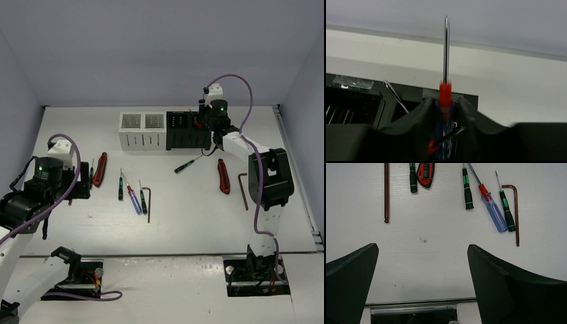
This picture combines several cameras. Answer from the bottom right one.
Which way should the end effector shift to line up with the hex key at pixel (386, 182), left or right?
left
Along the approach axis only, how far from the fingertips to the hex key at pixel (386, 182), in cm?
24.7
